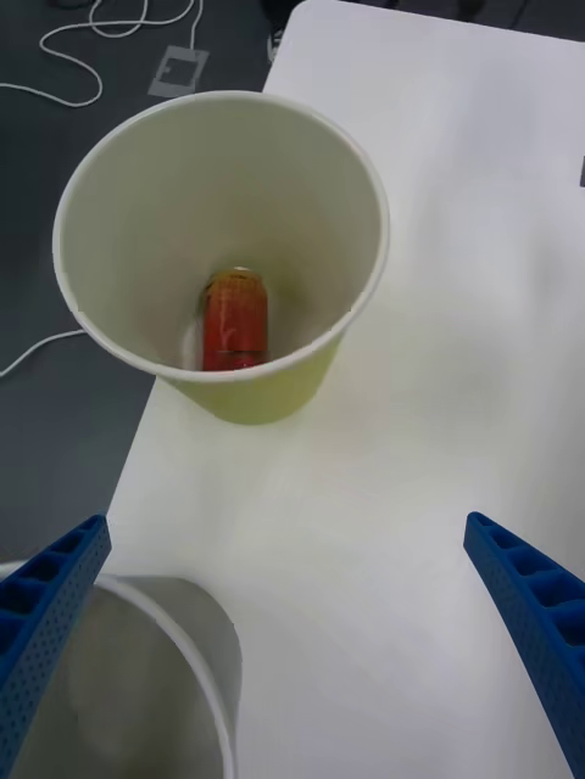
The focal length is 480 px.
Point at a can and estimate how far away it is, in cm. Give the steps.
Position in the image: (237, 309)
Endpoints: (204, 319), (266, 320)
Size in the image = sqrt((266 - 204)^2 + (320 - 319)^2) = 62 px
Actual size: about 5.8 cm
Depth = focal length * actual size / size in the image = 480 * 5.8 / 62 = 44.9 cm
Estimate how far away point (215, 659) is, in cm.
28.6
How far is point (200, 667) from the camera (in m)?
0.224
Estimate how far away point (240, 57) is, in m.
1.756
